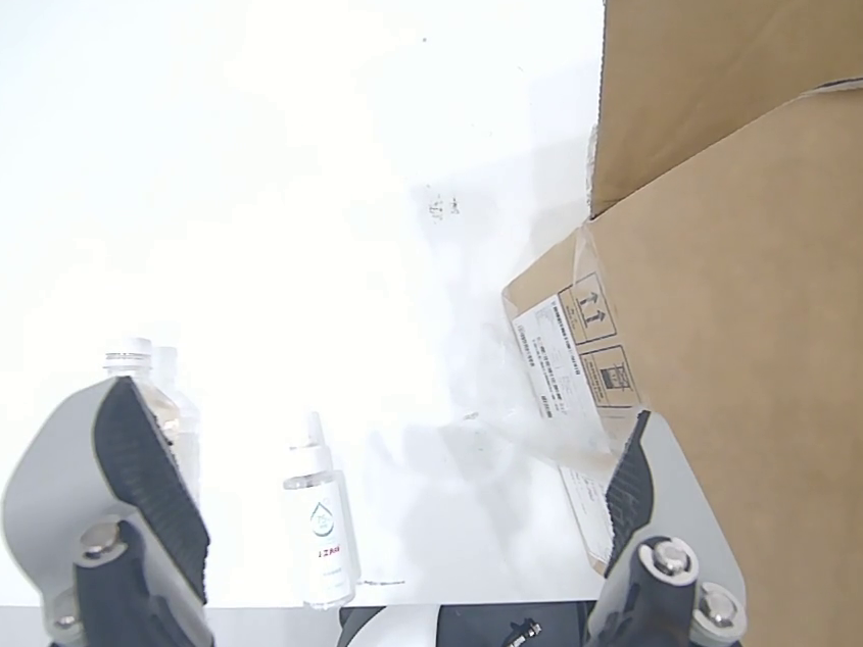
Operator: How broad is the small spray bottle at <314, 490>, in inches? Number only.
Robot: 1.6
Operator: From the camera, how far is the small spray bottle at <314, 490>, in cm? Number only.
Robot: 33.8
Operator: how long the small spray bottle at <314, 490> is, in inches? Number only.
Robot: 5.0
